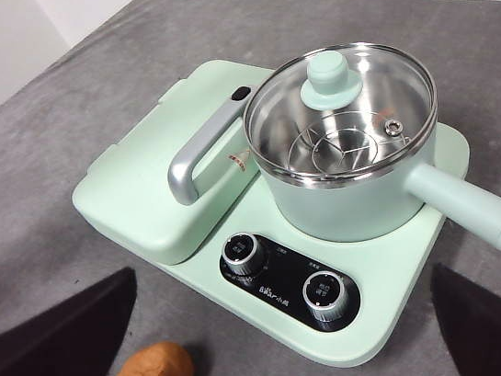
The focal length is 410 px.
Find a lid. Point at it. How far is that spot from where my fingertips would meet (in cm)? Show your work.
Where the fingertips would meet: pixel (286, 279), depth ~ 12.3 cm
Lid: pixel (344, 111), depth ~ 32.4 cm
Ahead = object depth - fingertip depth = 32.4 - 12.3 = 20.1 cm
Right of the fingertips ~ 4.7 cm
Down from the fingertips ~ -8.3 cm
Distance = sqrt(ahead**2 + right**2 + down**2) = sqrt(20.1**2 + 4.7**2 + (-8.3)**2) = 22.2 cm
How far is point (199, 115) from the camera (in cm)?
47.1
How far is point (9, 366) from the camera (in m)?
0.07
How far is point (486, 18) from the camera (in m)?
0.60
